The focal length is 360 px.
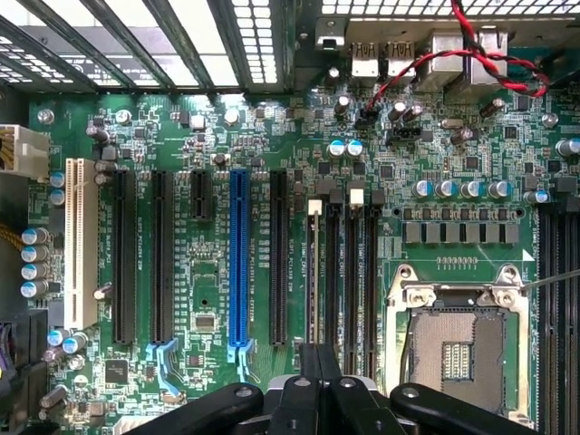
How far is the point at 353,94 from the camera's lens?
0.626 ft

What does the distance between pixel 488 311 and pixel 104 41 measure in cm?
22.5

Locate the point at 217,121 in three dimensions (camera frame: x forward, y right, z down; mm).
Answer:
(192, -39, -54)

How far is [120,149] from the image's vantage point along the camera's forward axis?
0.192 meters

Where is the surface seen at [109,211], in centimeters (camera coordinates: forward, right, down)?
(19.1, -9.7, -0.5)

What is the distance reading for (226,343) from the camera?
19.1 centimetres

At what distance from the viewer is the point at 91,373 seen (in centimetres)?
19.0

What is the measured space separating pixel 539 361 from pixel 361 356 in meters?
0.096

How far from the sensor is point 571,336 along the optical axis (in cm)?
18.7

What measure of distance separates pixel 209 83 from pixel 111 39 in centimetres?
4.8

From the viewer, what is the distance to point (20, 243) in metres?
0.186

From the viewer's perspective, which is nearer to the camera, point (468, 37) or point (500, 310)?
point (468, 37)

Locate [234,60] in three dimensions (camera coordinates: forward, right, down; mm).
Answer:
(153, -24, -70)

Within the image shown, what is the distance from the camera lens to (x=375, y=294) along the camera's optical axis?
189 millimetres

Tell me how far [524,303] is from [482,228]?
1.82 inches

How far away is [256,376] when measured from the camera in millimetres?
190

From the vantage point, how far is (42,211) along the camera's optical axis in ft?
0.625

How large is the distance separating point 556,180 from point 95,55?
23.2cm

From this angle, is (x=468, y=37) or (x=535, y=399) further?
(x=535, y=399)

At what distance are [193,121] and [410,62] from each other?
0.115m
